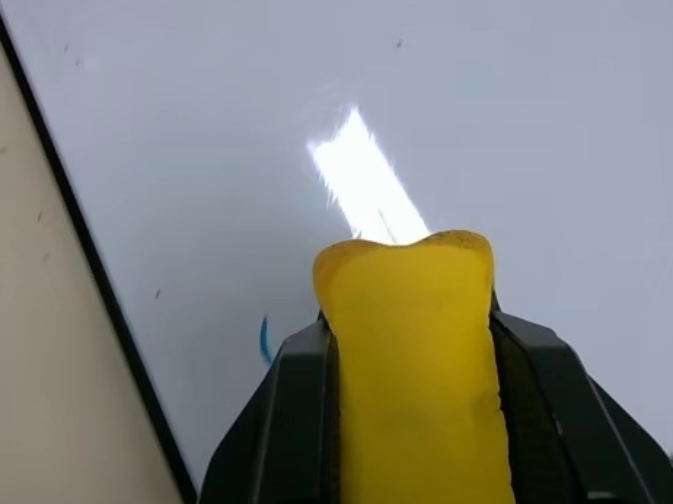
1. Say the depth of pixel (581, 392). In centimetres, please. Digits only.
6.8
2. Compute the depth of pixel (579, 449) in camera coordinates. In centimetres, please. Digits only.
6.1
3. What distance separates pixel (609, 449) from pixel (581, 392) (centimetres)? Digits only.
0.8
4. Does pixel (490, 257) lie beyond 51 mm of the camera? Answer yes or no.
yes
